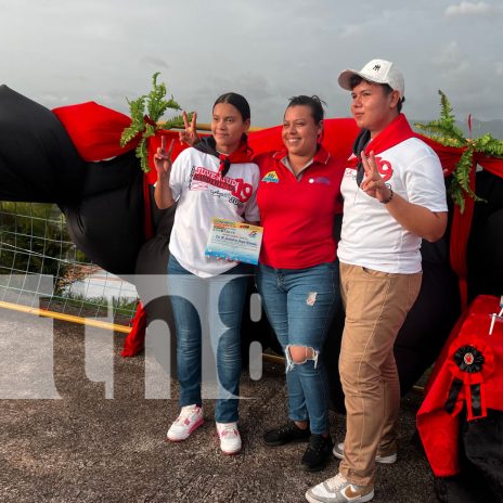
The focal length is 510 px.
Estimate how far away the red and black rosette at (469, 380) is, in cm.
166.1
